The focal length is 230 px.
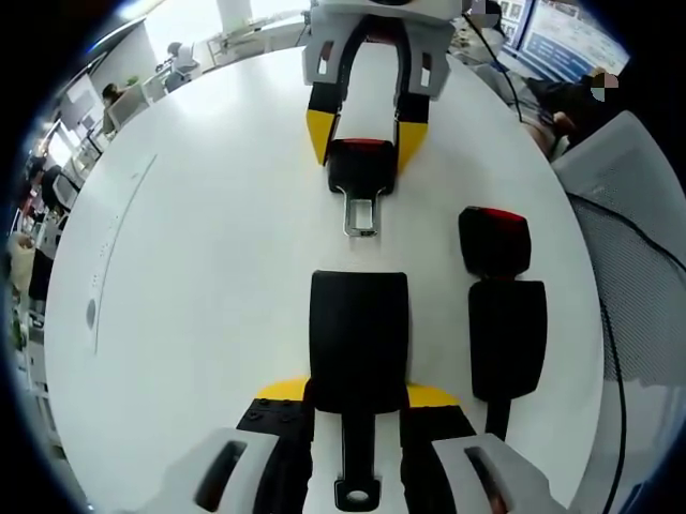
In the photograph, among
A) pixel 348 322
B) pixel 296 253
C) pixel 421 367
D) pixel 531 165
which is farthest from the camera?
pixel 531 165

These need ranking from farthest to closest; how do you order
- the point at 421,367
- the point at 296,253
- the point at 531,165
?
the point at 531,165
the point at 296,253
the point at 421,367

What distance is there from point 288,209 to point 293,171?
4.0cm

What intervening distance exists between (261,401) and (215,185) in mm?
187

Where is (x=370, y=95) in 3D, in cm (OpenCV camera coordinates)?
(2.2, -22.1, 21.7)

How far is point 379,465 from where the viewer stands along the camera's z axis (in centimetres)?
10.4

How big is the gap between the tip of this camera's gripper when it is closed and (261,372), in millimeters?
61

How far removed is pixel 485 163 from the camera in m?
0.18

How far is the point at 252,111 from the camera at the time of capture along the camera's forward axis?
0.21m

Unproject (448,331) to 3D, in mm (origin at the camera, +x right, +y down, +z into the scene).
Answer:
(61, 37, 132)

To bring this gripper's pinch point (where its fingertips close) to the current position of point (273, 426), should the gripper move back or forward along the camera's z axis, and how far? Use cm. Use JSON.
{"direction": "back", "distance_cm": 5.5}

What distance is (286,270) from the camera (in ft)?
0.48

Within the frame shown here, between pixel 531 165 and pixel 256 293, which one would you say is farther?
pixel 531 165

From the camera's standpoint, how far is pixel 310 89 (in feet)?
0.74

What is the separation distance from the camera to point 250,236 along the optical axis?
0.15 meters

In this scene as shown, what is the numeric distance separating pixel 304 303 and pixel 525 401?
180 mm

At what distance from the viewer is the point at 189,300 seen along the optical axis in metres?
0.14

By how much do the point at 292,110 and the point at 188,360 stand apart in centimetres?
26.9

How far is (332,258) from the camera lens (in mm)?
147

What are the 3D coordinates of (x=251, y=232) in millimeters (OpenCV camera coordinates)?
(-75, -30, 154)

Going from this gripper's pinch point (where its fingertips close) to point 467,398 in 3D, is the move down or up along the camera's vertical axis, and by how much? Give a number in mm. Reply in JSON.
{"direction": "down", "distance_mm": 23}

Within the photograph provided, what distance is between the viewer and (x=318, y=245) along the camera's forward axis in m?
0.15

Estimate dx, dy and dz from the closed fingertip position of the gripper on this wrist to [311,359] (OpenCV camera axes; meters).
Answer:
(-0.023, -0.018, -0.015)

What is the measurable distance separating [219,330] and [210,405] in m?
0.06

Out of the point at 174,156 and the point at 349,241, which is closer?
the point at 349,241

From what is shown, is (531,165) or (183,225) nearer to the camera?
(183,225)

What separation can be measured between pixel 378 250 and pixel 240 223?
107 mm
